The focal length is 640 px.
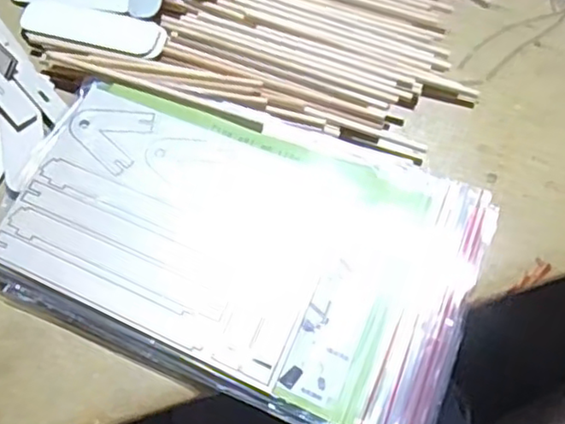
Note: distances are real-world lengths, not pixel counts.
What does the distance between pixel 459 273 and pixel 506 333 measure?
572 millimetres

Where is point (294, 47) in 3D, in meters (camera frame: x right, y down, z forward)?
(0.007, -0.109, 0.429)

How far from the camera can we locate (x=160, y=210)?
0.372m

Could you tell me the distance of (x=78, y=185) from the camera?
0.371m

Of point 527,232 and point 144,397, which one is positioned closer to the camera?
point 144,397

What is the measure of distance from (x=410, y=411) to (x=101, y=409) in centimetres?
16.1

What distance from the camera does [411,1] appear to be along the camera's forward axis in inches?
17.80

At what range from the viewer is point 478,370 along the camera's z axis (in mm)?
916

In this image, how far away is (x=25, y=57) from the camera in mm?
424

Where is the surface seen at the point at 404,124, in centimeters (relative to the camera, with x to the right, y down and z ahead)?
(7.6, -5.6, 42.6)

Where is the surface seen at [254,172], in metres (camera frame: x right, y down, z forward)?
(-0.018, -0.024, 0.385)

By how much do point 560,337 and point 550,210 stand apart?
509 millimetres

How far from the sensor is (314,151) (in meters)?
0.400

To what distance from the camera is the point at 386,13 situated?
0.447 metres

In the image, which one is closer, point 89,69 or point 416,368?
point 416,368

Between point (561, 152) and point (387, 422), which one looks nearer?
point (387, 422)

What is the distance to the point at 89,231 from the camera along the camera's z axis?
0.363 metres

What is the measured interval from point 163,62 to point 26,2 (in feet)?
0.403

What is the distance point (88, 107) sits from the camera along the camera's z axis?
396mm

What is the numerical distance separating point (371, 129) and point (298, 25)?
8.9cm

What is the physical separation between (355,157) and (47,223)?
7.47 inches
